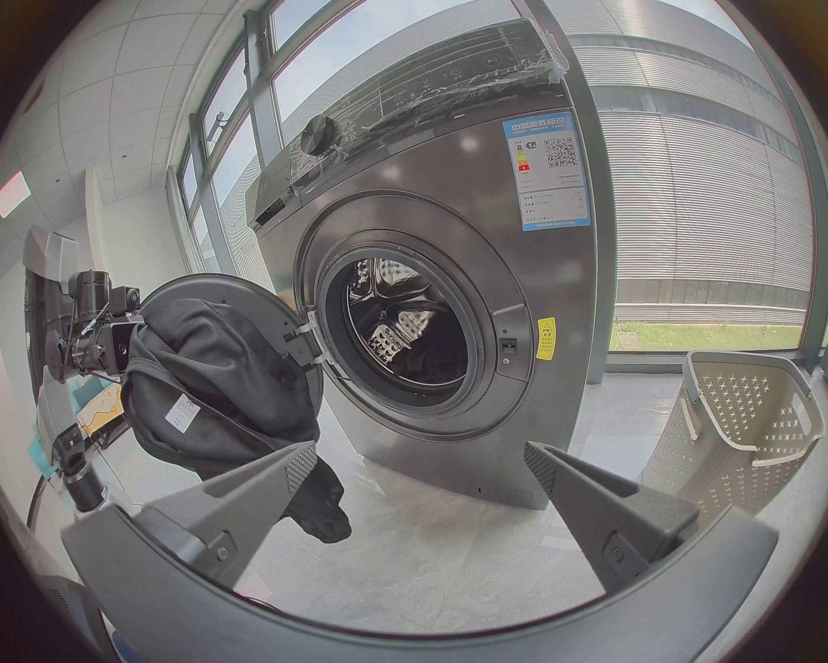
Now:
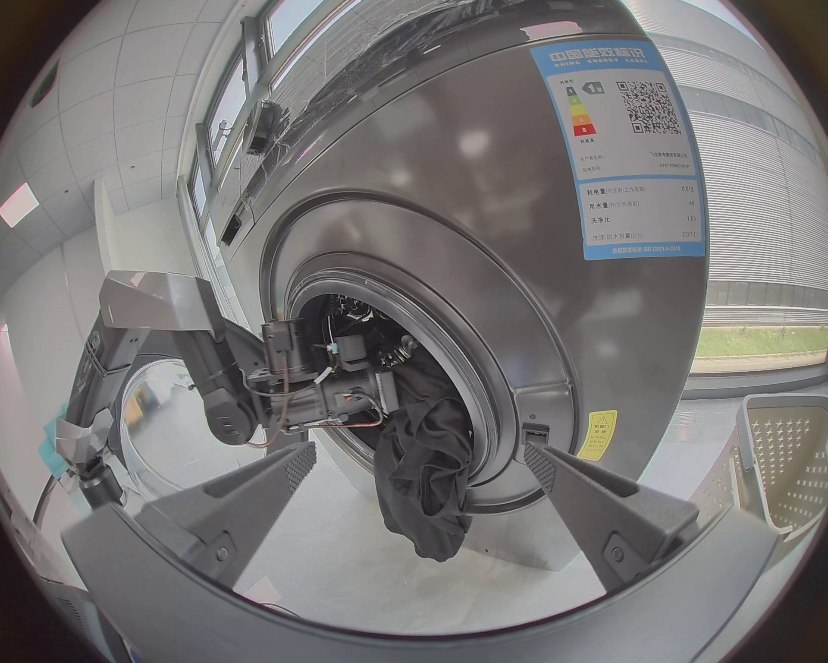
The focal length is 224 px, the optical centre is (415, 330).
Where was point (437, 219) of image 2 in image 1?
[447, 211]
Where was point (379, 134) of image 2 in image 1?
[417, 160]
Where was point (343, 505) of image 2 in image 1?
[346, 469]
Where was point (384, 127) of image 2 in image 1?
[420, 156]
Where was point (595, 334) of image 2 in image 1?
[533, 270]
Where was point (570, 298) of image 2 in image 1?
[517, 251]
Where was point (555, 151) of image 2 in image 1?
[509, 178]
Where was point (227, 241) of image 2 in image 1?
[261, 221]
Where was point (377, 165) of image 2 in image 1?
[414, 178]
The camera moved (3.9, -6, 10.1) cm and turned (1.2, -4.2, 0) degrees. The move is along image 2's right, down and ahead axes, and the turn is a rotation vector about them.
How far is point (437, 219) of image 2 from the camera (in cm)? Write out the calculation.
In image 1: (447, 211)
Lens distortion: too large to triangulate
Depth by eye ≈ 12.3 cm
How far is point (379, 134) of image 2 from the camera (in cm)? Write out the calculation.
In image 1: (417, 160)
Lens distortion: too large to triangulate
Depth by eye ≈ 10.9 cm
